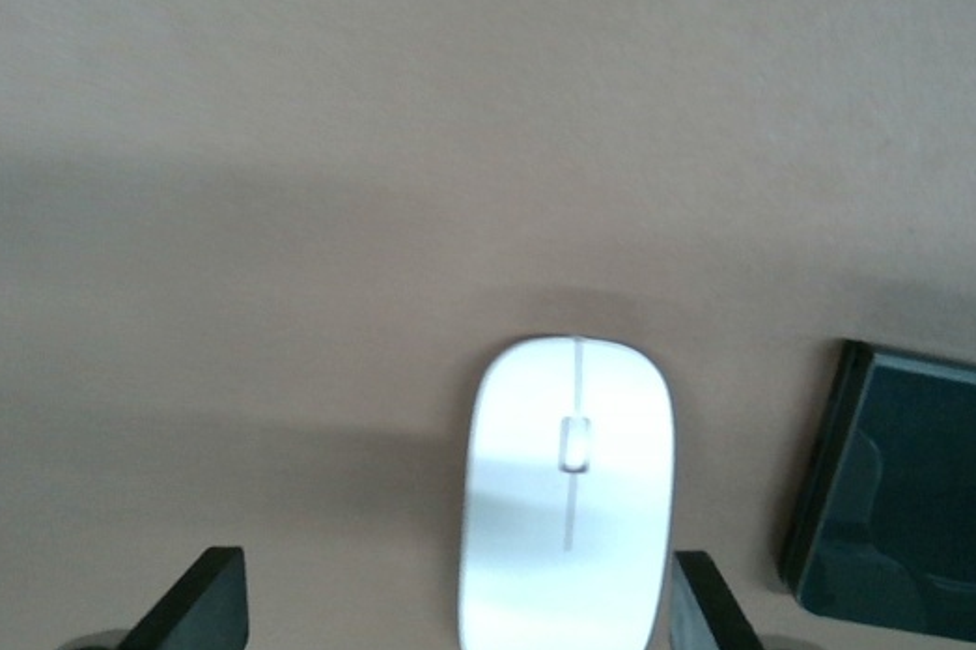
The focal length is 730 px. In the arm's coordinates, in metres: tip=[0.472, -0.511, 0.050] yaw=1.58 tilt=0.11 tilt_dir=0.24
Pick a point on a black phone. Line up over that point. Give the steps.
Black phone: at (937, 492)
Spot straight below the gripper: (463, 526)
Offset right in the image: about 0.138 m
Offset up in the image: about 0.001 m
Image right, in the arm's axes = (cos(yaw), sin(yaw)) = (cos(1.58), sin(1.58)) = (-0.009, 1.000)
Image up, in the arm's axes = (-sin(yaw), cos(yaw)) = (-1.000, -0.009)
Move = offset right * image right + offset up * image up = 0.138 * (-0.009, 1.000) + 0.001 * (-1.000, -0.009) = (-0.002, 0.138) m
Goal = tip + move = (0.472, -0.511) + (-0.002, 0.138) = (0.470, -0.373) m
Length of the move = sqrt((-0.002)^2 + 0.138^2) = 0.138 m
Lined up before moving (within 0.02 m)? 0.138 >= 0.02, so no
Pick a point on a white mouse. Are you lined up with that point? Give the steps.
White mouse: at (566, 512)
Spot straight below the gripper: (463, 526)
Offset right in the image: about 0.027 m
Offset up in the image: about 0.005 m
Image right, in the arm's axes = (cos(yaw), sin(yaw)) = (cos(1.58), sin(1.58)) = (-0.009, 1.000)
Image up, in the arm's axes = (-sin(yaw), cos(yaw)) = (-1.000, -0.009)
Move = offset right * image right + offset up * image up = 0.027 * (-0.009, 1.000) + 0.005 * (-1.000, -0.009) = (-0.005, 0.027) m
Goal = tip + move = (0.472, -0.511) + (-0.005, 0.027) = (0.467, -0.484) m
Length of the move = sqrt((-0.005)^2 + 0.027^2) = 0.027 m
Lined up (within 0.02 m)? 0.027 >= 0.02, so no
